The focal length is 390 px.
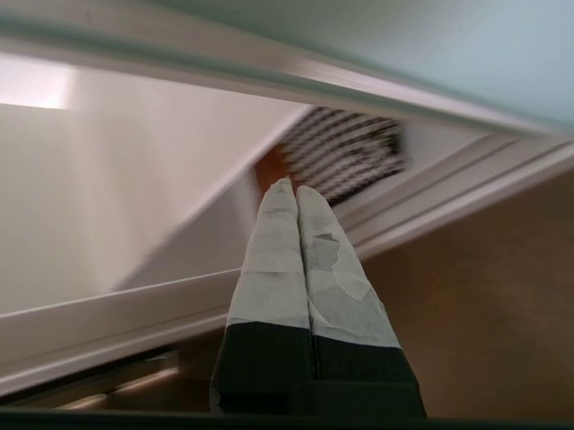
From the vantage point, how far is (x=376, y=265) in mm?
943

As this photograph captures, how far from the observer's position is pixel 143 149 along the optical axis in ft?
1.901

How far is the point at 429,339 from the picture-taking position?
0.862 metres

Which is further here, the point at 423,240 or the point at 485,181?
the point at 423,240

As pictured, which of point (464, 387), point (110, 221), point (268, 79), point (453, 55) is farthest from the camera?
point (464, 387)

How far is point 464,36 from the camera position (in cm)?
18.6

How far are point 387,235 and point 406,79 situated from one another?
2.194ft

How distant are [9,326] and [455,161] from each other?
2.929 feet

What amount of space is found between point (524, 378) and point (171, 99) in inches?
30.87

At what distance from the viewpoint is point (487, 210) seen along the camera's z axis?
0.767 meters

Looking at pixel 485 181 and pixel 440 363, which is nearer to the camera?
pixel 485 181

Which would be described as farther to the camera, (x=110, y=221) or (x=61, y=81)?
(x=61, y=81)

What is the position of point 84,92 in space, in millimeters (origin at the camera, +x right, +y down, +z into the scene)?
(-405, -245, 747)

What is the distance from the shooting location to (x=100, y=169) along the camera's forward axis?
0.705 meters

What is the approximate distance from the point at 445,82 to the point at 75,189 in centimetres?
81.1

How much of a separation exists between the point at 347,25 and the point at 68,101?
85.0 cm

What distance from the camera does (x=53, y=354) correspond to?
71.9cm

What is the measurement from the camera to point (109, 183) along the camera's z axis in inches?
26.86

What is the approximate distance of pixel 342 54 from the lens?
16.6 cm

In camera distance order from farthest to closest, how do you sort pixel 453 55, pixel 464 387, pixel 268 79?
pixel 464 387
pixel 453 55
pixel 268 79

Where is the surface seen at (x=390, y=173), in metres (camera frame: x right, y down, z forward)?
(0.187, -0.075, 0.717)

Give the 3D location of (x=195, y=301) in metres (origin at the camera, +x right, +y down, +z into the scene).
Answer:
(-0.231, 0.220, 0.967)

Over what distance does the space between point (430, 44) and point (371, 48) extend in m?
0.033
